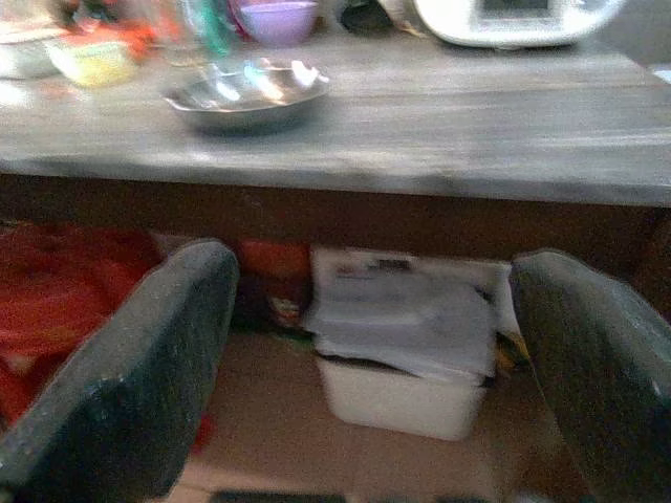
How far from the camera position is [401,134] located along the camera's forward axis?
348 millimetres

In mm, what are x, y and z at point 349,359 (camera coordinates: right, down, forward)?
(26, 217, 794)

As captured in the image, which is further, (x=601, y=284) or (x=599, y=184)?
(x=599, y=184)

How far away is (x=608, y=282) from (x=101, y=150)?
389 millimetres

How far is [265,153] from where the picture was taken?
335mm

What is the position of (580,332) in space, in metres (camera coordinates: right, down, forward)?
(0.042, 0.015, 0.073)

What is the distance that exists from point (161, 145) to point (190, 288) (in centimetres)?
32.9

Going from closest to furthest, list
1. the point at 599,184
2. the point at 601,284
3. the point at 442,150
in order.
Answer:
the point at 601,284 → the point at 599,184 → the point at 442,150

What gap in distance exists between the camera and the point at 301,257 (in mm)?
1005

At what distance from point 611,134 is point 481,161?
0.12 m

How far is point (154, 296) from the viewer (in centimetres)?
7.2

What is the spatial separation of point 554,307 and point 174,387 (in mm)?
70

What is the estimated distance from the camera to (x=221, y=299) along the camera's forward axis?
0.291ft

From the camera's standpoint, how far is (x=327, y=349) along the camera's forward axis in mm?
781

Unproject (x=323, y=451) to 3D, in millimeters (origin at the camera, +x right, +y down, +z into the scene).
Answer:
(-26, 428, 873)

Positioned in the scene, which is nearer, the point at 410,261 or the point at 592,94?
the point at 592,94

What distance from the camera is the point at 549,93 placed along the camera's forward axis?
1.382 feet

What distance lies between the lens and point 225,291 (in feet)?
0.30

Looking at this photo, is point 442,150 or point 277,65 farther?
point 277,65

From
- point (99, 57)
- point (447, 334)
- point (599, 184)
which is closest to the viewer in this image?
point (599, 184)

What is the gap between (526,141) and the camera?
320 millimetres

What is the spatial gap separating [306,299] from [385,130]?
757mm

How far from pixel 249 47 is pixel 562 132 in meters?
0.60
